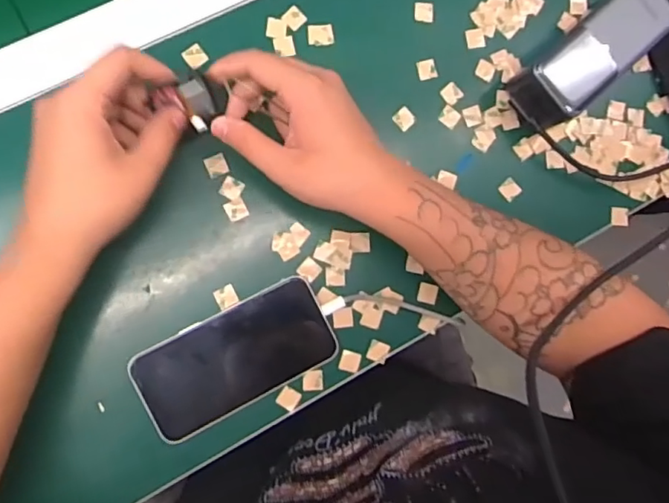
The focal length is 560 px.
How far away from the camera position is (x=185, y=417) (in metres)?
0.410

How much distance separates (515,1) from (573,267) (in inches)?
9.35

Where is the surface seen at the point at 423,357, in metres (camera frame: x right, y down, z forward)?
(0.096, 0.114, 0.599)

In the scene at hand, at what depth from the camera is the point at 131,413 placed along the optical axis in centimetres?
41.7

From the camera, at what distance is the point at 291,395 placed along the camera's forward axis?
43.4 centimetres

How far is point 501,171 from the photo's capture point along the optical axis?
471mm

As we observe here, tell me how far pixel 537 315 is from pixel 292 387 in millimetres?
191

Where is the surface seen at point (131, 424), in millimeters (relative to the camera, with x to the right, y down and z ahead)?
(-152, 129, 416)

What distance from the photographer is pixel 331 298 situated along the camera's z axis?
0.436m

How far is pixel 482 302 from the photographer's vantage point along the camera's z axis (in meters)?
0.407

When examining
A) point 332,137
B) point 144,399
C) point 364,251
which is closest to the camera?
point 332,137

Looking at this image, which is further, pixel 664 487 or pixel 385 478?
pixel 385 478

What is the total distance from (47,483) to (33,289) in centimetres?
15.0

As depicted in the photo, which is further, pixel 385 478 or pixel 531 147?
pixel 531 147

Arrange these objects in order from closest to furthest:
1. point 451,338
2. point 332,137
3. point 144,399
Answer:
point 332,137, point 144,399, point 451,338

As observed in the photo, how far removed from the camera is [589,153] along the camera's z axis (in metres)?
0.483

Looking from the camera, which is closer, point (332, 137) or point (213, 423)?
point (332, 137)

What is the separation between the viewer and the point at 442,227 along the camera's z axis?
380mm

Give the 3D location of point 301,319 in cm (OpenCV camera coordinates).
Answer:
(-2.6, 5.2, 43.0)

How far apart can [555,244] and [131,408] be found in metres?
0.337

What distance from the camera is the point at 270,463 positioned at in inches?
15.14

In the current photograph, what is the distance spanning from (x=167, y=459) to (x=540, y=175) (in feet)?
1.245

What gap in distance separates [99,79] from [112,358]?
0.200 m
